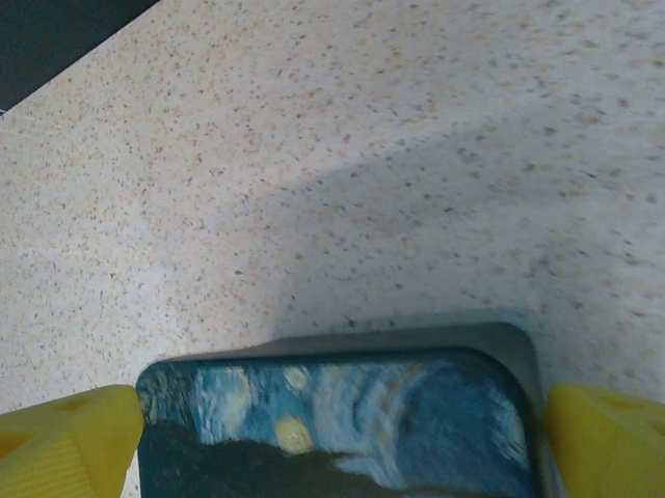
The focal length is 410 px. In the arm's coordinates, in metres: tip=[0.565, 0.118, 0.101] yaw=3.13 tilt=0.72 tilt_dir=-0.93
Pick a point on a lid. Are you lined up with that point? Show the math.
Lid: at (343, 420)
Where the gripper would land, going straight down: (357, 394)
Offset right in the image: about -0.005 m
Offset up in the image: about -0.007 m
Image right, in the arm's axes = (cos(yaw), sin(yaw)) = (cos(3.13), sin(3.13)) = (-1.000, 0.012)
Image up, in the arm's axes = (-sin(yaw), cos(yaw)) = (-0.012, -1.000)
Move = offset right * image right + offset up * image up = -0.005 * (-1.000, 0.012) + (-0.007) * (-0.012, -1.000) = (0.005, 0.007) m
New position = tip + move = (0.565, 0.118) + (0.005, 0.007) = (0.570, 0.125) m
Distance to move = sqrt(0.005^2 + 0.007^2) = 0.009 m
Lined up (within 0.02 m)? 0.009 < 0.02, so yes
